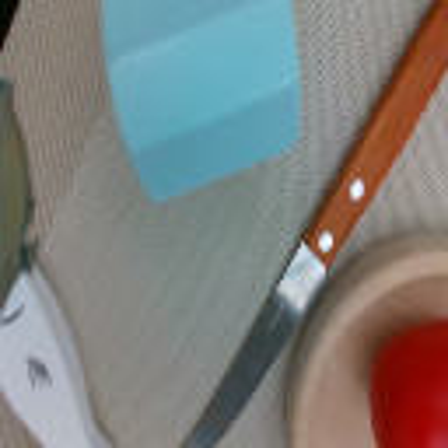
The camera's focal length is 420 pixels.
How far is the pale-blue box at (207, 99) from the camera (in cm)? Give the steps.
True size: about 4.7 cm
Edge pixels: (113, 99), (299, 99)
Size in the image = 299 - 113 = 186 px
Depth = focal length * true size / size in the image = 420 * 4.7 / 186 = 10.6 cm
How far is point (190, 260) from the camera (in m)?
0.183
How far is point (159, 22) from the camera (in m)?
0.107
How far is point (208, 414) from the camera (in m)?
0.201
